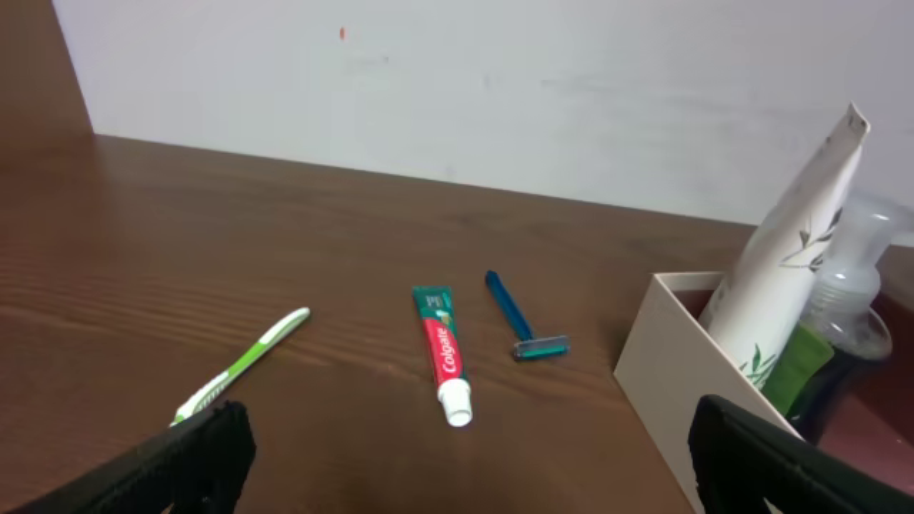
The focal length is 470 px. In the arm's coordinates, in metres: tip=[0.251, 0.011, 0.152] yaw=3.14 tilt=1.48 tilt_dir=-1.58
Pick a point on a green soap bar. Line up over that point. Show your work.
Green soap bar: at (807, 354)
Going straight down, the gripper lands: below the image
Error right in the image ≈ 0.203 m
Error up in the image ≈ 0.125 m
Image right, in the arm's axes = (cos(yaw), sin(yaw)) = (cos(3.14), sin(3.14)) = (-1.000, 0.002)
Image up, in the arm's axes = (-sin(yaw), cos(yaw)) = (-0.002, -1.000)
Move = error right · image right + error up · image up = 0.203 · (-1.000, 0.002) + 0.125 · (-0.002, -1.000) = (-0.203, -0.125) m
Target = tip + move = (0.251, 0.011) + (-0.203, -0.125) = (0.048, -0.114) m
Distance to move = √((-0.203)² + (-0.125)²) = 0.238 m
Already lined up (within 0.02 m)? 0.238 ≥ 0.02, so no
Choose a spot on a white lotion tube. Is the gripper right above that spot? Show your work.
White lotion tube: at (753, 309)
Going straight down, the gripper lands: below the image
Error right in the image ≈ 0.161 m
Error up in the image ≈ 0.129 m
Image right, in the arm's axes = (cos(yaw), sin(yaw)) = (cos(3.14), sin(3.14)) = (-1.000, 0.002)
Image up, in the arm's axes = (-sin(yaw), cos(yaw)) = (-0.002, -1.000)
Move = error right · image right + error up · image up = 0.161 · (-1.000, 0.002) + 0.129 · (-0.002, -1.000) = (-0.161, -0.129) m
Target = tip + move = (0.251, 0.011) + (-0.161, -0.129) = (0.090, -0.118) m
Distance to move = √((-0.161)² + (-0.129)²) = 0.206 m
Lined up (within 0.02 m)? 0.206 ≥ 0.02, so no
